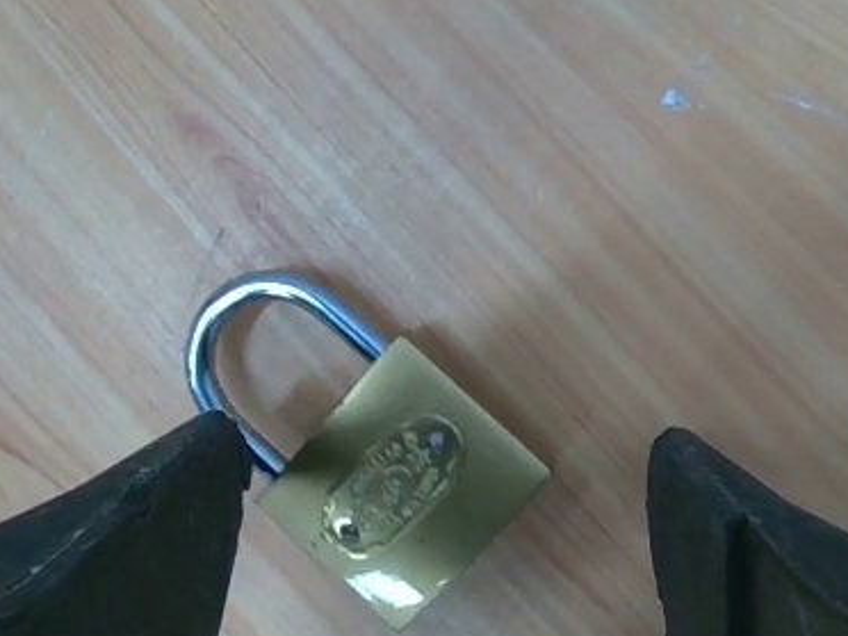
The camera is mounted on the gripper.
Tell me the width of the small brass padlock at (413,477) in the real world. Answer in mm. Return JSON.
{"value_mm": 35}
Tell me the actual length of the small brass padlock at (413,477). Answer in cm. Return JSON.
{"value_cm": 6}
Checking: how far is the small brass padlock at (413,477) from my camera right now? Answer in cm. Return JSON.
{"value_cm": 15}
